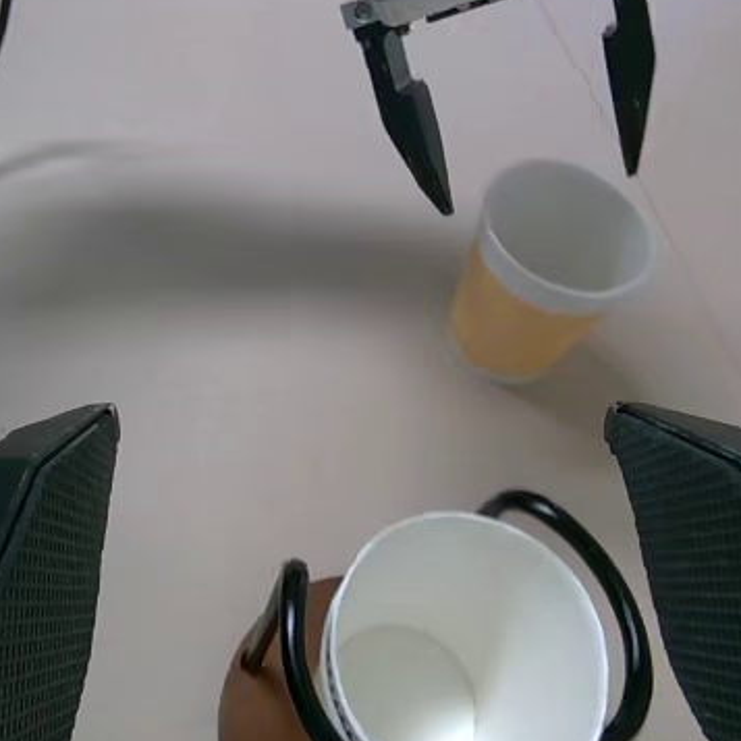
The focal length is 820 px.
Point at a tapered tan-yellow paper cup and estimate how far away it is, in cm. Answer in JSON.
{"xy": [565, 250], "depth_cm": 36.2}
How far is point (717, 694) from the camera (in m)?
0.078
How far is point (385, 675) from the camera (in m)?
0.297
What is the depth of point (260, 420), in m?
0.361
